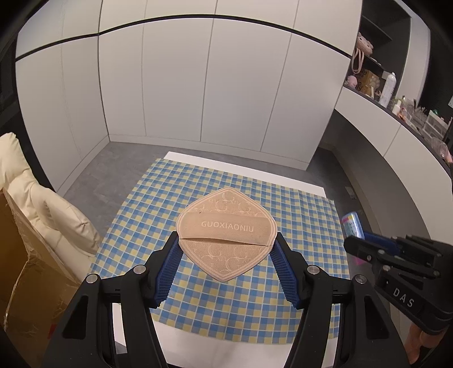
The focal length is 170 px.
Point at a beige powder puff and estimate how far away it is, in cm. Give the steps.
Location: (226, 236)
Endpoints: (196, 200), (256, 265)
Apparent size = sqrt((256 - 196)^2 + (265 - 200)^2) = 88 px
Physical size ≈ 6.0 cm
Distance from the camera = focal length * physical size / apparent size = 170 * 6.0 / 88 = 11.6 cm
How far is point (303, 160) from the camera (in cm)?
131.4
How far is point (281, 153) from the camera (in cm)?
129.6
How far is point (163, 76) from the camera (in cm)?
93.1
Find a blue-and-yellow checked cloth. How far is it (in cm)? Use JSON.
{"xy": [158, 198], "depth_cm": 41.0}
